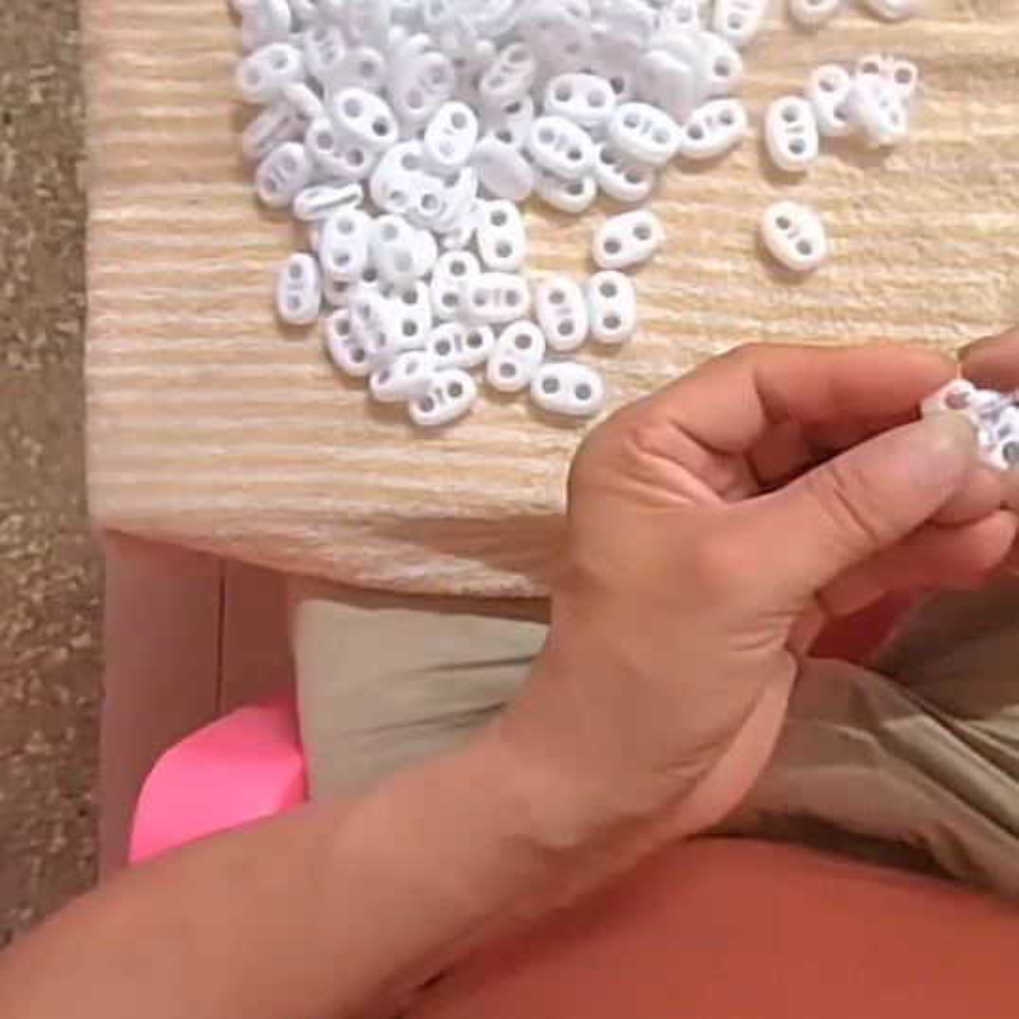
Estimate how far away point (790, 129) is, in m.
0.33
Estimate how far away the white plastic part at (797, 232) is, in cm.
32.8
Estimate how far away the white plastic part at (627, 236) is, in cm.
33.1
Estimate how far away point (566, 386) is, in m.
0.33
